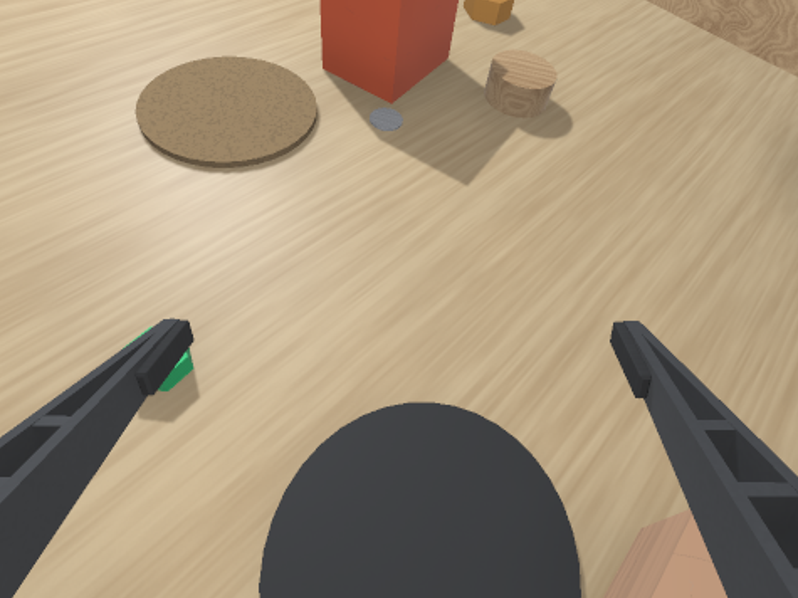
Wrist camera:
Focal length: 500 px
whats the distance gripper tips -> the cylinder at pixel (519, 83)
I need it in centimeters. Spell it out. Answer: twenty-three centimetres
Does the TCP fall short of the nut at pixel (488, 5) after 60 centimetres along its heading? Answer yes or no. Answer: no
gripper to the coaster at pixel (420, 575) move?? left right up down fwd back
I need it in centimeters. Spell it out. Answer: right zero centimetres, down ten centimetres, forward one centimetre
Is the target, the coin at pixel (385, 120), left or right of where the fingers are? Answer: left
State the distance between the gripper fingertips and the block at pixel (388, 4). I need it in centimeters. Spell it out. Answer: twenty-one centimetres
